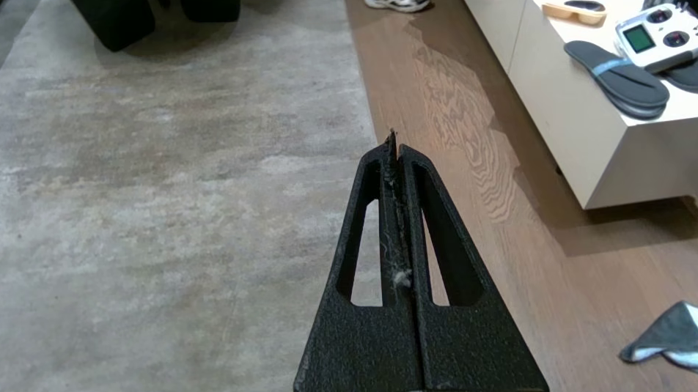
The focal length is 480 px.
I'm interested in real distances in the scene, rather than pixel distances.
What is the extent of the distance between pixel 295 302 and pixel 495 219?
1.947ft

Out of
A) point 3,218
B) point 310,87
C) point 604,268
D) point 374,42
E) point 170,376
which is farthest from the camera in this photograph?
point 374,42

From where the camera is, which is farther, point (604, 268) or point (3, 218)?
point (3, 218)

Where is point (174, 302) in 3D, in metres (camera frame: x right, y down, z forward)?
(-0.440, 0.267, 1.188)

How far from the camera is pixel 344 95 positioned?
65.70 inches

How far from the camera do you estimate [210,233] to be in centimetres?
131.5

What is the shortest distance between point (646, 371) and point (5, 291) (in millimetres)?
1569

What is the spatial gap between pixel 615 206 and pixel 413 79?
796 mm

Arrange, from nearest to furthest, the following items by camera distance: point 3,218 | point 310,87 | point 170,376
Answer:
point 170,376 < point 3,218 < point 310,87

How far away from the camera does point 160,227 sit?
133.4cm

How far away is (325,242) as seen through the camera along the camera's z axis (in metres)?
1.271

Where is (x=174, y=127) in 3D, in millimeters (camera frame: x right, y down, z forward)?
(-590, -230, 1588)

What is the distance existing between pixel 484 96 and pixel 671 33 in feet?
2.142

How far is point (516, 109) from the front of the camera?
160.1 centimetres

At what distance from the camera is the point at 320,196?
1.386 metres

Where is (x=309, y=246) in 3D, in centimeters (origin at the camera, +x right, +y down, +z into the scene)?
(-10.9, 13.7, 128.2)

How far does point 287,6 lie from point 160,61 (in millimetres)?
604

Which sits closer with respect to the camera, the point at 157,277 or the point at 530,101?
the point at 157,277

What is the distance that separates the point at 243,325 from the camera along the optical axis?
1144mm

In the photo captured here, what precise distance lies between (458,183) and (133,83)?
124.3 cm

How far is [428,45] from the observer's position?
1.855m

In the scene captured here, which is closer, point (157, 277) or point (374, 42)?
point (157, 277)

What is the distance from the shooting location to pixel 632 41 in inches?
42.67
